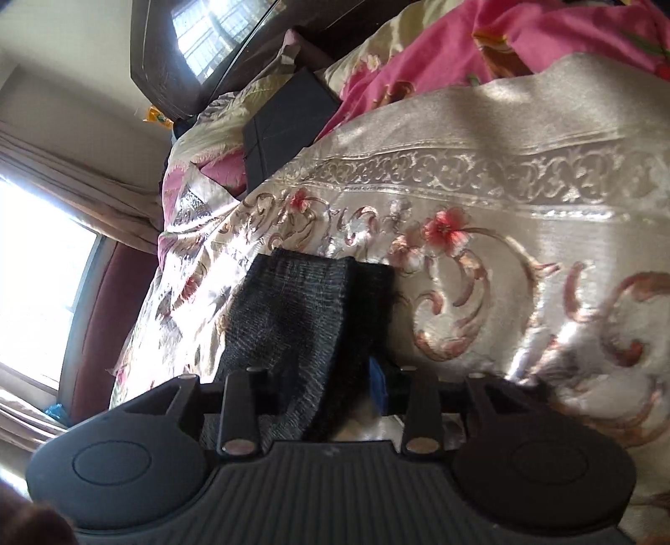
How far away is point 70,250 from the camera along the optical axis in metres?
1.769

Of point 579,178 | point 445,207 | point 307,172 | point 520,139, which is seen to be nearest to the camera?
point 579,178

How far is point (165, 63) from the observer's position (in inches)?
29.01

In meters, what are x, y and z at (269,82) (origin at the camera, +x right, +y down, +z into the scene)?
(-0.105, -0.350, 0.476)

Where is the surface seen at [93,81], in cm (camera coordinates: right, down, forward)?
(-141.3, -118.7, 119.8)

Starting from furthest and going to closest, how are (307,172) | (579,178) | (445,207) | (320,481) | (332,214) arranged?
(307,172) > (332,214) > (445,207) > (579,178) > (320,481)

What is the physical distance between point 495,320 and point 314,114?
333mm

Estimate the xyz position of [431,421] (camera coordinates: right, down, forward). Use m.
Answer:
(0.024, 0.033, 0.064)

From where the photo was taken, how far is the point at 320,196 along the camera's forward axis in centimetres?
26.7

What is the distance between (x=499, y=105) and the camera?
4.82 inches

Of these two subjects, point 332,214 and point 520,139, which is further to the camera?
point 332,214

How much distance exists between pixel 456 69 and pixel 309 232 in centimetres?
17.2

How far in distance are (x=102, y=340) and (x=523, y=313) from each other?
2.408 metres

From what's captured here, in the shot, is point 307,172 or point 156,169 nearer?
point 307,172

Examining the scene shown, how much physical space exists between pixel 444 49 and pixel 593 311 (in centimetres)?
18.0

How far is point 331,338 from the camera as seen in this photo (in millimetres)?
136

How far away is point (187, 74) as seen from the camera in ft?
2.482

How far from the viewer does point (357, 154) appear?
241 millimetres

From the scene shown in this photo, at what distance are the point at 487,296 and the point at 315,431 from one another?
94 millimetres

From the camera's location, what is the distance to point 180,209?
0.628 metres

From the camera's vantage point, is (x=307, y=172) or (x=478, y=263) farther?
(x=307, y=172)

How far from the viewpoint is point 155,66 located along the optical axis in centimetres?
77.0

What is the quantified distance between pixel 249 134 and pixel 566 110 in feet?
1.544
